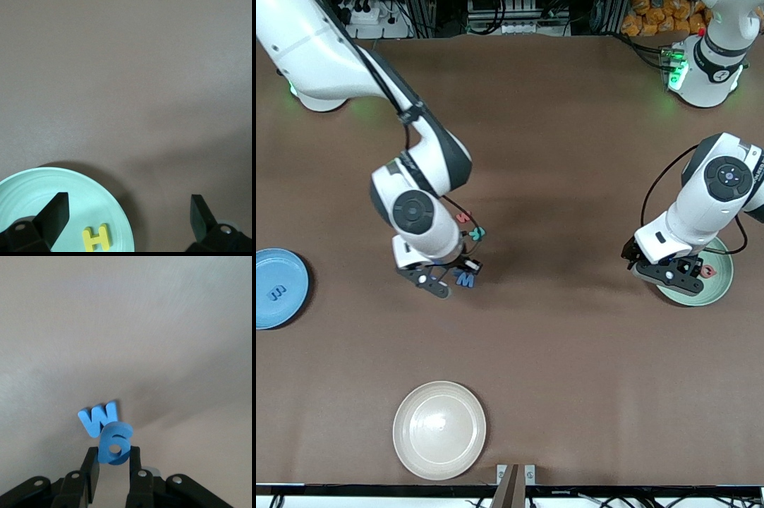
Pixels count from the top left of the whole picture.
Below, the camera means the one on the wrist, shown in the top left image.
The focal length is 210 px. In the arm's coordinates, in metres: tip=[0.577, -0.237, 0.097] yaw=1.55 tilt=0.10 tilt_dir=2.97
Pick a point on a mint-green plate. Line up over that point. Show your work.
Mint-green plate: at (2, 201)
Spot straight below the gripper: (134, 175)
Error right in the picture: about -0.164 m
Error up in the picture: about -0.028 m
Picture right, in the arm's axes = (cos(yaw), sin(yaw)) = (cos(1.55), sin(1.55)) = (0.021, 1.000)
Picture up, in the arm's axes = (-sin(yaw), cos(yaw)) = (-1.000, 0.021)
Move = error right * picture right + error up * picture up = -0.164 * (0.021, 1.000) + (-0.028) * (-1.000, 0.021) = (0.025, -0.165) m
Goal = tip + move = (0.577, -0.237) + (0.025, -0.165) = (0.602, -0.402) m
Length of the move = sqrt(0.025^2 + (-0.165)^2) = 0.167 m
Lined up before the move (within 0.02 m)? 0.167 >= 0.02, so no
